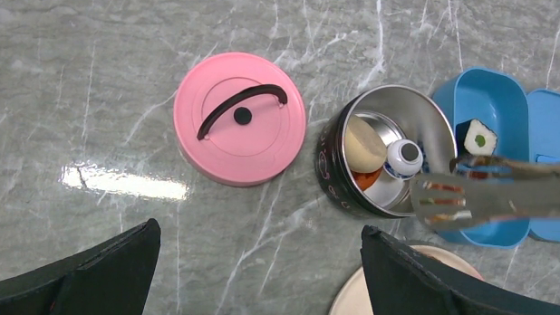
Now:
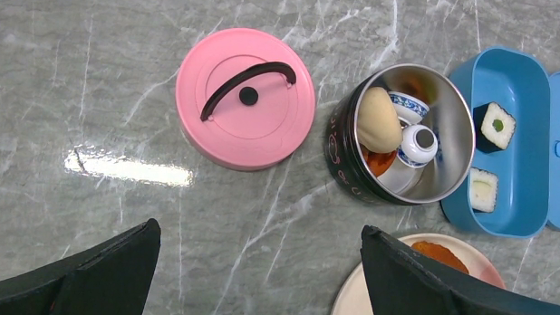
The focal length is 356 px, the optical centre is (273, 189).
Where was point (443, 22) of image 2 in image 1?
[426, 43]
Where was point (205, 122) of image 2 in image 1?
[201, 141]
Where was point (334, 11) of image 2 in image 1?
[323, 34]
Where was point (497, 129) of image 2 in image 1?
[480, 144]
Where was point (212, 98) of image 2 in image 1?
[208, 118]
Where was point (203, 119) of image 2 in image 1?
[199, 137]
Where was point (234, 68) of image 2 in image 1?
[229, 90]
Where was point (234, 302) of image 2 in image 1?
[230, 313]
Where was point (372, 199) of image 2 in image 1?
[361, 213]
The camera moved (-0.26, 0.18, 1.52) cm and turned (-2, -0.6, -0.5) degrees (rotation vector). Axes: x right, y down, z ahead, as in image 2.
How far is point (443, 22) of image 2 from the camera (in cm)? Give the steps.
Match in image 1: (426, 43)
Lens distortion: small
With the camera's turn undone = (426, 43) rotated by (2, 0.6, 0.5) degrees = (434, 29)
Shift in x = 434 - 443 = -9 px, too small to triangulate
Depth by eye ~ 38.8 cm
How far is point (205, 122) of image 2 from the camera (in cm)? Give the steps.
Match in image 1: (201, 141)
Lens distortion: small
With the camera's turn undone = (201, 141) rotated by (2, 0.6, 0.5) degrees = (205, 128)
Shift in y = 128 - 122 = 6 px, too small to triangulate
Depth by eye ~ 29.3 cm
